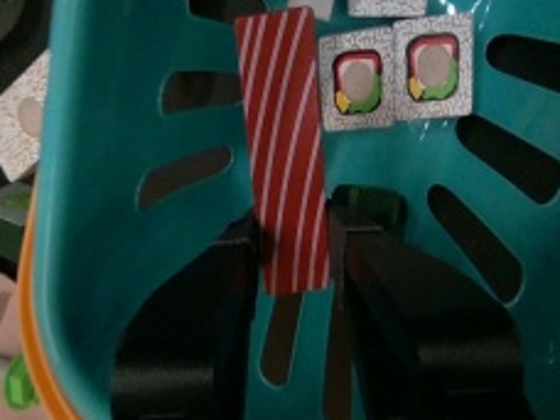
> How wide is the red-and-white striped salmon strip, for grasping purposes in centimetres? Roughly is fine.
The red-and-white striped salmon strip: about 2 cm.
